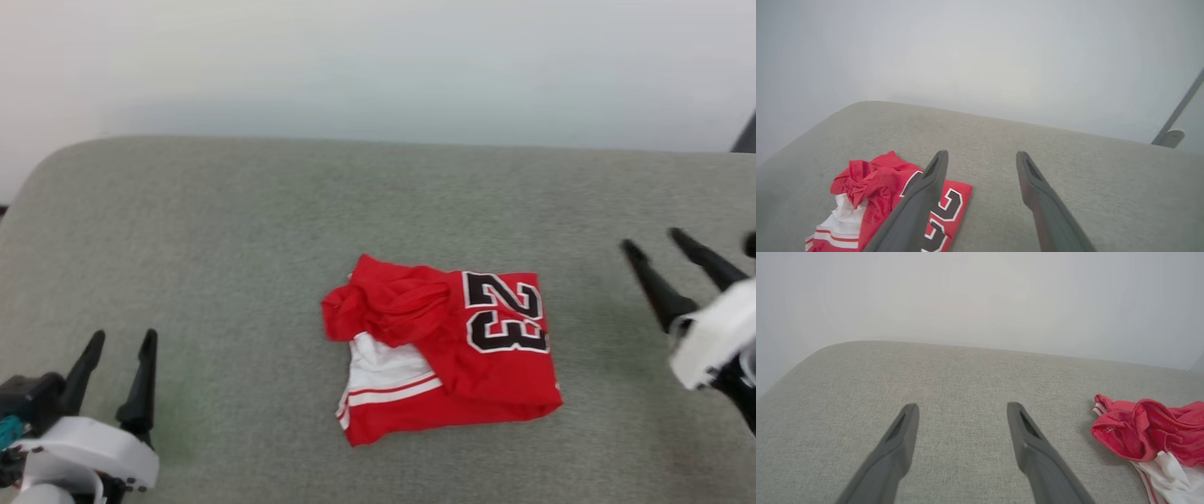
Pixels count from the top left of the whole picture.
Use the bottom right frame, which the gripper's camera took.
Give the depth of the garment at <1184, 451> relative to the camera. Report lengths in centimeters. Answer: Approx. 21.0 cm.
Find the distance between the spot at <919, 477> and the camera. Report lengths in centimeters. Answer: Approx. 19.9 cm.
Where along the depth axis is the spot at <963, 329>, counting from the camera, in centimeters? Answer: Approx. 56.8 cm.
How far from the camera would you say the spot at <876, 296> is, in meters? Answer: Approx. 0.512 m.
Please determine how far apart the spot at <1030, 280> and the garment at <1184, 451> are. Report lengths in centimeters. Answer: Approx. 42.6 cm.
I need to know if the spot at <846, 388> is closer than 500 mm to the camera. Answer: Yes.
